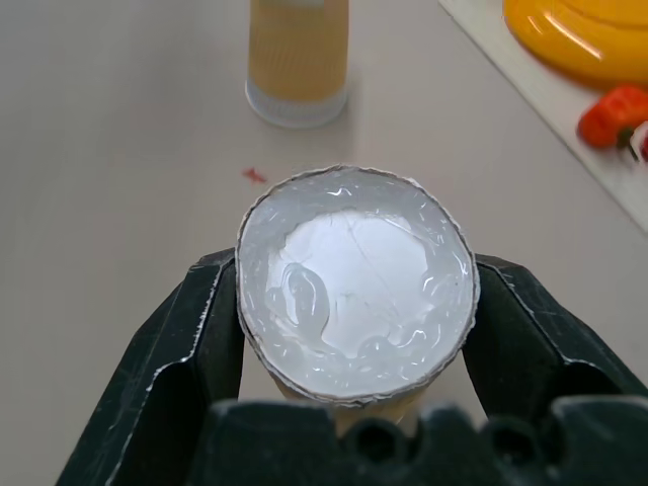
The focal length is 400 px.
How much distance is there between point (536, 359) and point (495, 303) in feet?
0.06

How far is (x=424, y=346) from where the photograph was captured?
0.257 ft

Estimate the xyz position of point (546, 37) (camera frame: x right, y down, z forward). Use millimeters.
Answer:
(185, -167, 322)

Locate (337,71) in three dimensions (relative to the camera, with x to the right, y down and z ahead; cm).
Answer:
(1.2, -10.8, 25.2)

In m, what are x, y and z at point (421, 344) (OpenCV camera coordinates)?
(0.020, 0.020, 0.079)

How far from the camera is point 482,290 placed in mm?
87

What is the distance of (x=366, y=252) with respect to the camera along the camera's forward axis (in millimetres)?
92

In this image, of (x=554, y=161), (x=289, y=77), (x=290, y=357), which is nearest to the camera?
(x=290, y=357)

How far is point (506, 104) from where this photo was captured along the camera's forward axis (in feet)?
1.02

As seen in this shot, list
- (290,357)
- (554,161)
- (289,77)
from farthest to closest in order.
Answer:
1. (554,161)
2. (289,77)
3. (290,357)

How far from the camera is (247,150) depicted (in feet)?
0.86

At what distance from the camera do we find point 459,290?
3.28 inches

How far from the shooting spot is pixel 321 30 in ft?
0.72

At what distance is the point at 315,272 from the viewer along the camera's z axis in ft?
0.29

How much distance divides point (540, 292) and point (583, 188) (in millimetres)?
252

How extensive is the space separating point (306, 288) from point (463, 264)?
0.113 feet

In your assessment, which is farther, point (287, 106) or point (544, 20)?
point (544, 20)

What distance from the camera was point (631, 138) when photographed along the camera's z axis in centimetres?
28.6

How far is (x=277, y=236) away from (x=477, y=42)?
34.2cm

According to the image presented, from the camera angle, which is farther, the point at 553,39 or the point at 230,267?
the point at 553,39

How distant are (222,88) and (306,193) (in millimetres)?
224

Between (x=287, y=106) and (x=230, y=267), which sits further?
(x=287, y=106)

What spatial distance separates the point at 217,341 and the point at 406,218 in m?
0.05
